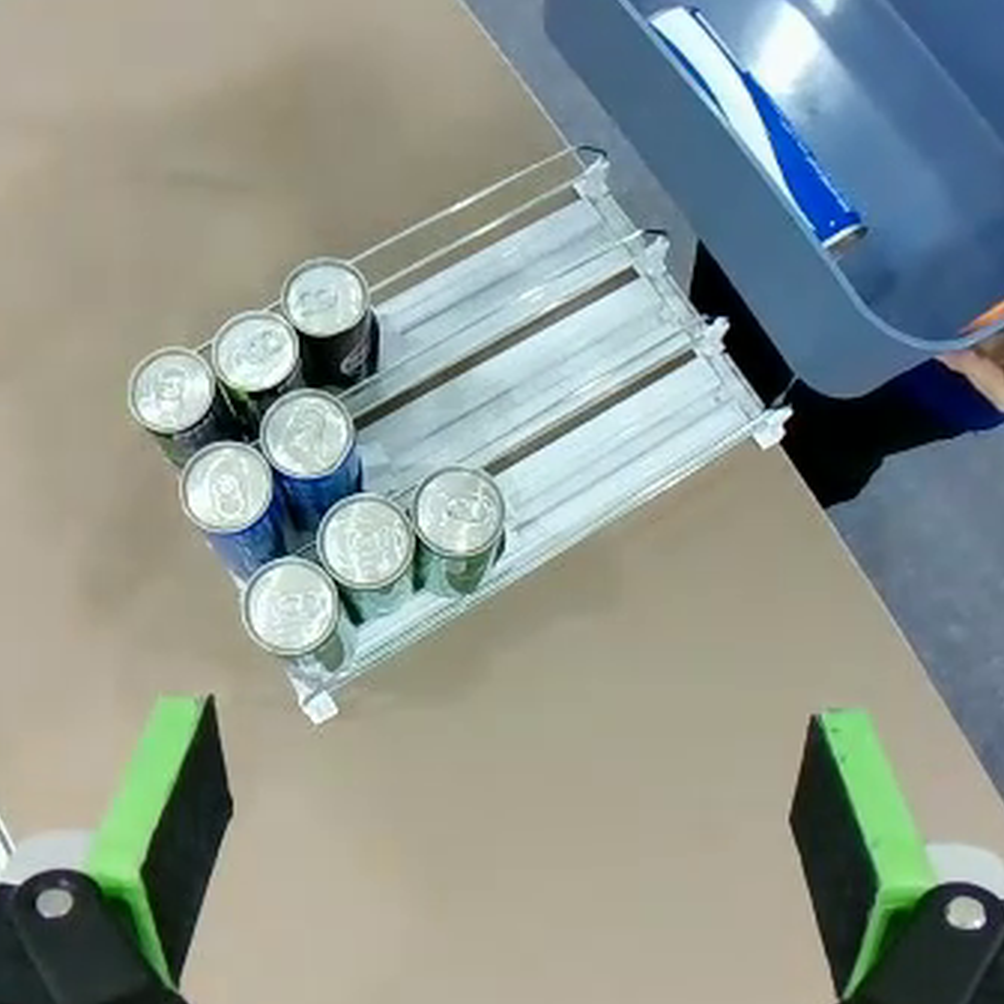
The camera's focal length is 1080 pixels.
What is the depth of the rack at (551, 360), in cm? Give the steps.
Actual size: about 25.9 cm
Edges: (357, 257), (544, 559)
Size in the image = sqrt((544 - 357)^2 + (559 - 257)^2) = 355 px
Distance = focal length * actual size / size in the image = 1080 * 25.9 / 355 = 78.8 cm
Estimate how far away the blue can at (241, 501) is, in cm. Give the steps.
Actual size: about 4.8 cm
Edges: (201, 529), (273, 481)
Size in the image = sqrt((273 - 201)^2 + (529 - 481)^2) = 87 px
Distance = focal length * actual size / size in the image = 1080 * 4.8 / 87 = 59.6 cm
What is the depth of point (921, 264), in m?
0.527
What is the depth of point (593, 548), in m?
0.719
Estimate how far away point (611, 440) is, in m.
0.739
